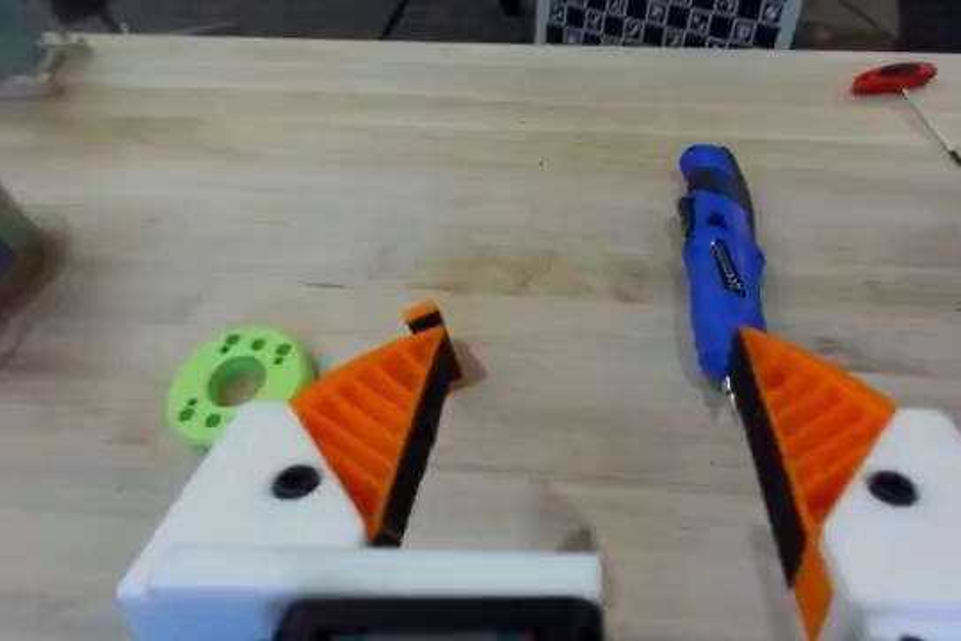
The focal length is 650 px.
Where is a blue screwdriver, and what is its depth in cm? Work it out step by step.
Position in the image: (723, 259)
Edge pixels: (688, 267), (762, 258)
Span in pixels = sqrt((762 - 688)**2 + (267 - 258)**2) = 75 px
Real span ~ 5.1 cm
Distance = focal length * real span / span in pixels = 650 * 5.1 / 75 = 44.2 cm
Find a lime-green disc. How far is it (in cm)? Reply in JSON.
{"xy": [257, 353], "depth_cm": 43.8}
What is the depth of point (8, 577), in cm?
38.3
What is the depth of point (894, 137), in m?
0.560
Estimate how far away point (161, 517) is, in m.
0.399
